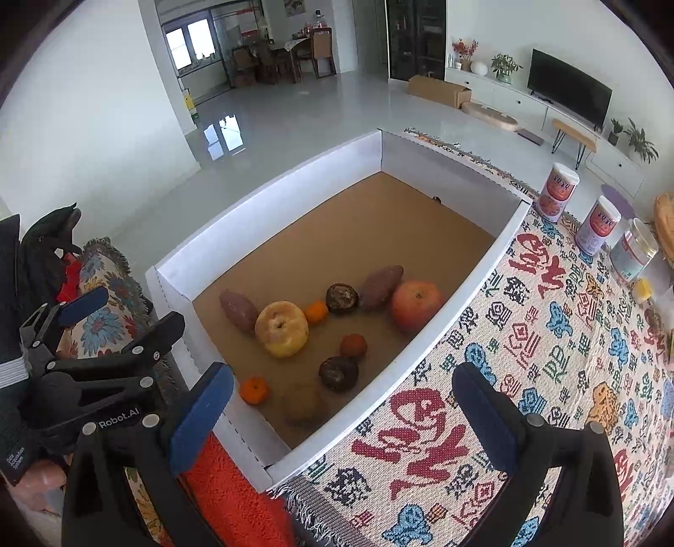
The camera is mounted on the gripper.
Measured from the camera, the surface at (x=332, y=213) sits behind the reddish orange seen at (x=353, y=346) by 150 mm.
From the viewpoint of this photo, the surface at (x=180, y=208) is 1426 mm away.
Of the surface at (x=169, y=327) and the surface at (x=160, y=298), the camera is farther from the surface at (x=160, y=298).
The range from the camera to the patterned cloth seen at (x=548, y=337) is 285 mm.
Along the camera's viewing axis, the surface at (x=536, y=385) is 255 mm out.
